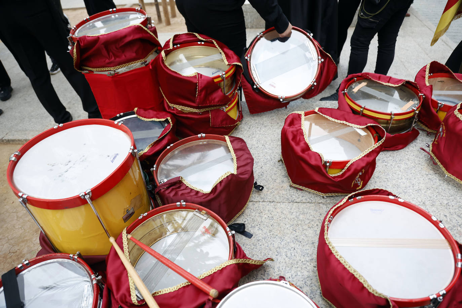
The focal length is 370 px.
object width the snare drum at (80, 184): 0.4 meters
the red and yellow drum shell at (386, 116) vs the drum rim at (95, 189) bigger: the drum rim
shallower of the snare drum at (80, 184) and the red and yellow drum shell at (386, 116): the snare drum
the drum rim at (95, 189) vs the maroon satin cover at (313, 164) closest: the drum rim
